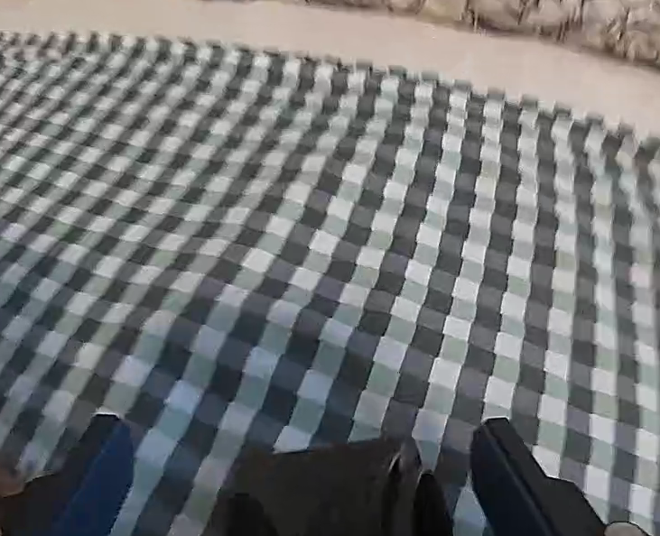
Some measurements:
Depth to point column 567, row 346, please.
The photo places point column 567, row 346 at a depth of 18.2 centimetres.

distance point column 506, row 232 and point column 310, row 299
Between point column 506, row 232 and point column 310, row 299, the distance is 8.6 centimetres.

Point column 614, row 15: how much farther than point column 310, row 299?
Point column 614, row 15 is farther from the camera than point column 310, row 299 by 12.1 centimetres.

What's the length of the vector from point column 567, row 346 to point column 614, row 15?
The real-world distance between point column 567, row 346 and point column 614, row 15 is approximately 26.3 centimetres.

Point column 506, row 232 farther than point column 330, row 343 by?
The distance from the camera to point column 506, row 232 exceeds that to point column 330, row 343 by 3.7 centimetres.

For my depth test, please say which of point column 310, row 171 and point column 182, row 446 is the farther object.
Of point column 310, row 171 and point column 182, row 446, the more distant from the viewpoint is point column 310, row 171.

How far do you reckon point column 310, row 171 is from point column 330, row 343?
Going straight from point column 310, row 171 to point column 330, row 343 covers 8.8 centimetres.

